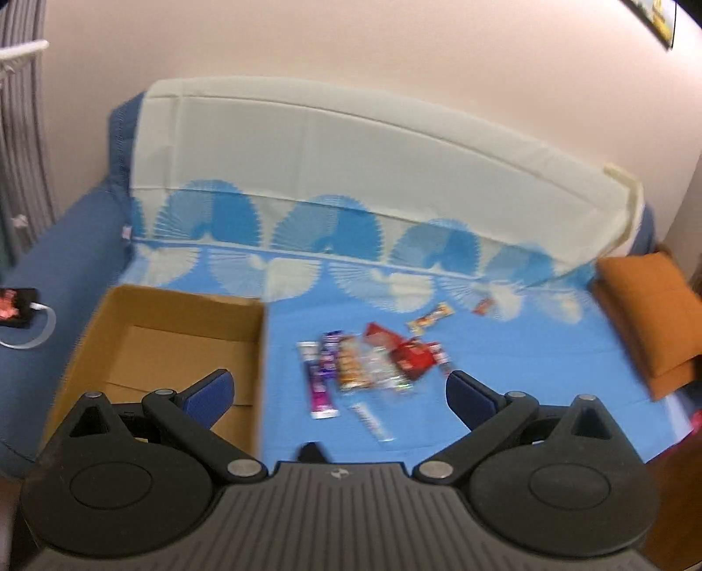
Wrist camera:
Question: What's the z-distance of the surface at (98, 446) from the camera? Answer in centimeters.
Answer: It's 5.4cm away.

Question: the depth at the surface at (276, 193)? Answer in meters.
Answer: That's 0.717m.

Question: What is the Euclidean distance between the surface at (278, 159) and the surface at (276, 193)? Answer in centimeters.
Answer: Estimated: 8.1cm.

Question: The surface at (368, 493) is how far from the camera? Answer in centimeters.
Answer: Approximately 5.2cm.

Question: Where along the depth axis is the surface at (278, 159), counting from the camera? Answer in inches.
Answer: It's roughly 26.7in from the lens.

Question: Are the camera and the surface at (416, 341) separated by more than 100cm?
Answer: No

